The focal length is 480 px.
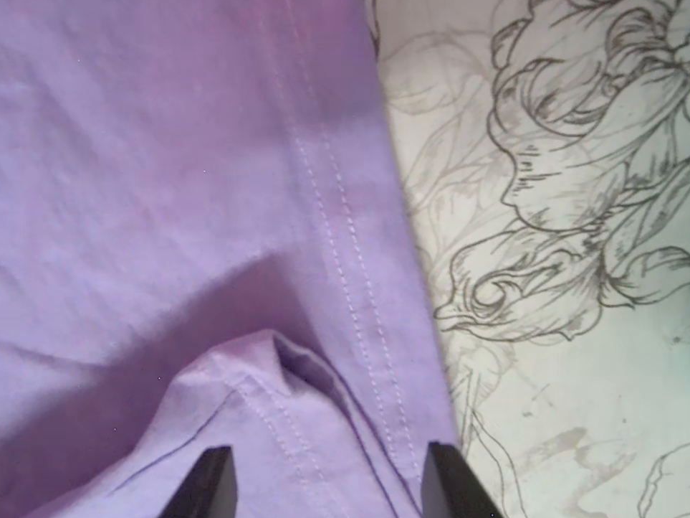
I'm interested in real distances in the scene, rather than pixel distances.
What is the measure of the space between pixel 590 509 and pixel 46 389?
192mm

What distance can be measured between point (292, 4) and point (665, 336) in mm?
150

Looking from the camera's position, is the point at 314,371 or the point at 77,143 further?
the point at 314,371

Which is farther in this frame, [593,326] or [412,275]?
[593,326]

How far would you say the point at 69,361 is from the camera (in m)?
0.13

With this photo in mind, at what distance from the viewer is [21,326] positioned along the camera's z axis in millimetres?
127

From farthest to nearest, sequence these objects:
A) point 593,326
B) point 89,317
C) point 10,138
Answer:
point 593,326, point 89,317, point 10,138

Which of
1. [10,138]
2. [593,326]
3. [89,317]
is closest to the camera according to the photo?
[10,138]

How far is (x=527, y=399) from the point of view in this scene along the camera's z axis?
0.17 meters

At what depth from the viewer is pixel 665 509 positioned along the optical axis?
201mm

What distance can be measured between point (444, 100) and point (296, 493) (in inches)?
4.89

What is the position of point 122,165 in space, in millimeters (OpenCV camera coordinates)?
(-54, -21, 113)

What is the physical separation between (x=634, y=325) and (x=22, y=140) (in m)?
0.18

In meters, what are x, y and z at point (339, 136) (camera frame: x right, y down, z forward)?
(-0.002, -0.029, 0.119)

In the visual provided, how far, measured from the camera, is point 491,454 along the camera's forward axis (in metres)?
0.17

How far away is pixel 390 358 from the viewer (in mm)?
149

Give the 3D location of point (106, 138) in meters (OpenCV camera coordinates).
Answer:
(-0.057, -0.027, 0.110)

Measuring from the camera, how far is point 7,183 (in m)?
0.11

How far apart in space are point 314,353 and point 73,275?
0.223ft

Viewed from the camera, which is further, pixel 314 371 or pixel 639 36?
pixel 314 371

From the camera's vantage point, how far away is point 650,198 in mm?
139

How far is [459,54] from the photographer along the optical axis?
0.375 feet
